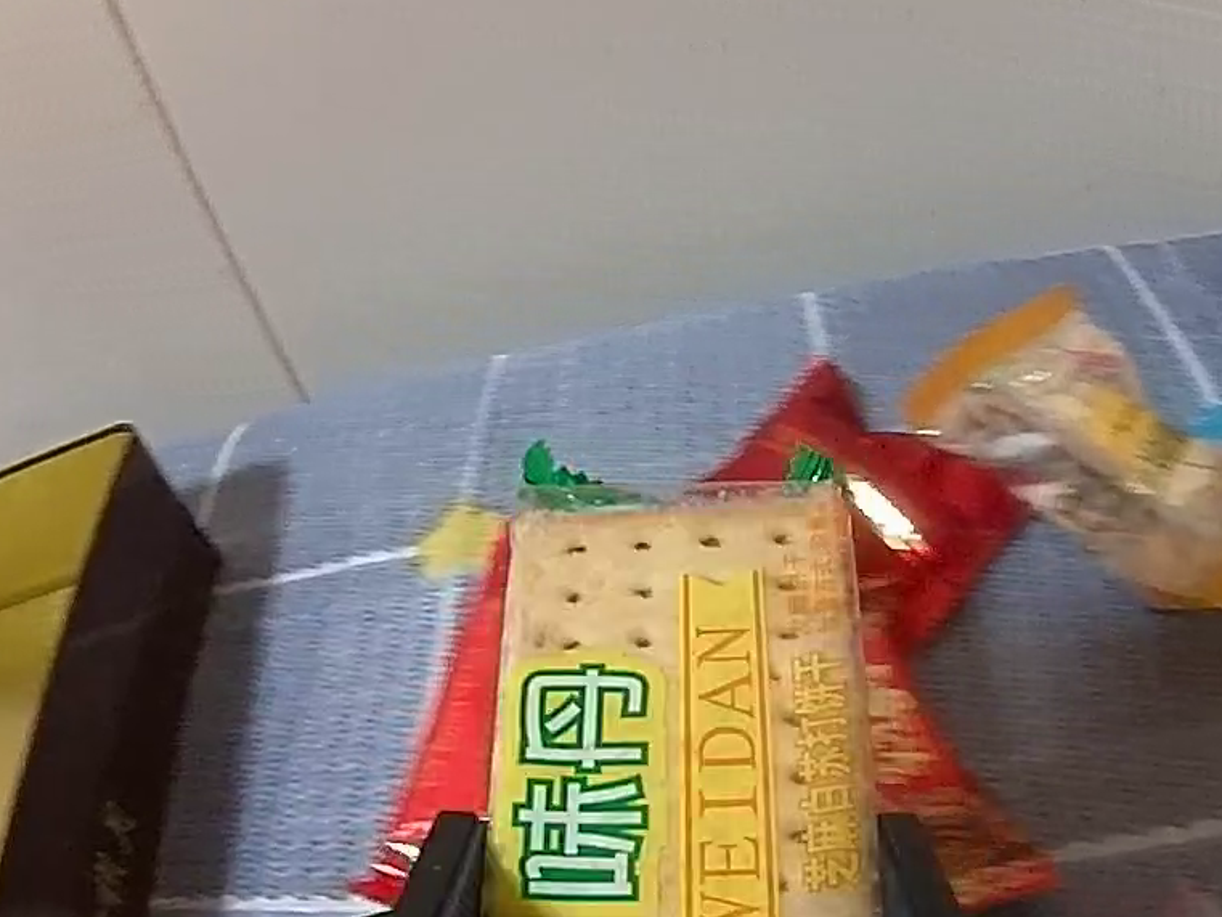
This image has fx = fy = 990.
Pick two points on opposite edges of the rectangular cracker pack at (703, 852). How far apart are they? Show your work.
True size ≈ 4.5 cm
Opposite edges: (487, 868), (873, 840)
Size in pixels = √((873 - 487)² + (868 - 840)²) = 387 px
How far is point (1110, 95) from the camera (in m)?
0.298
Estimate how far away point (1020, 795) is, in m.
0.181
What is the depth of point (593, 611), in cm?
12.9
